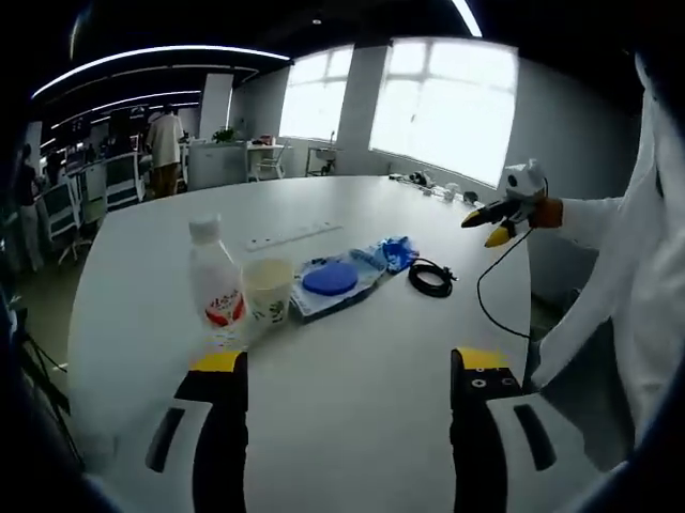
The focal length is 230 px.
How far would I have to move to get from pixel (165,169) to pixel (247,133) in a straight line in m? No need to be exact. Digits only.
3.85
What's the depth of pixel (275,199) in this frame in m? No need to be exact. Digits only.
0.78
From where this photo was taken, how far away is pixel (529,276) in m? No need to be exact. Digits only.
0.59
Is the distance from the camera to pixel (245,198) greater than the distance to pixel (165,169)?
nope
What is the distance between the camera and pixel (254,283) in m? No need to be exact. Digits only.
0.26
